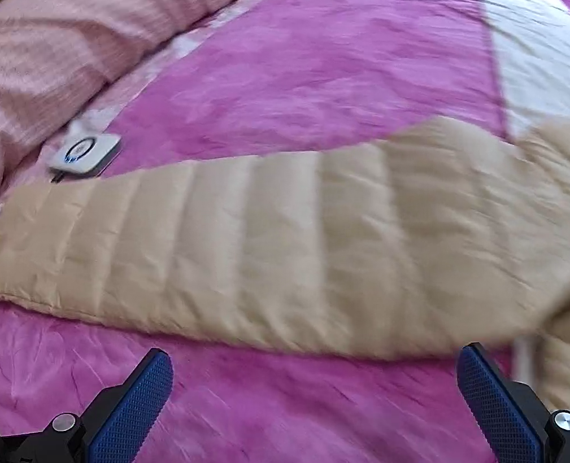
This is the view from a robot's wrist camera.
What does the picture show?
A beige quilted jacket sleeve lies across a magenta and white fabric surface, with a small pale square item near its end, pink cloth at the upper left and two blue-and-black gripper fingers at the bottom.
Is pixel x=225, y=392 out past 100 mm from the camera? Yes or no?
Yes
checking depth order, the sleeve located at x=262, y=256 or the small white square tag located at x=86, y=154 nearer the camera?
sleeve
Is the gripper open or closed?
The gripper is open, with its two fingers wide apart.
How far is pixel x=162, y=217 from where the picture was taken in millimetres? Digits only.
223
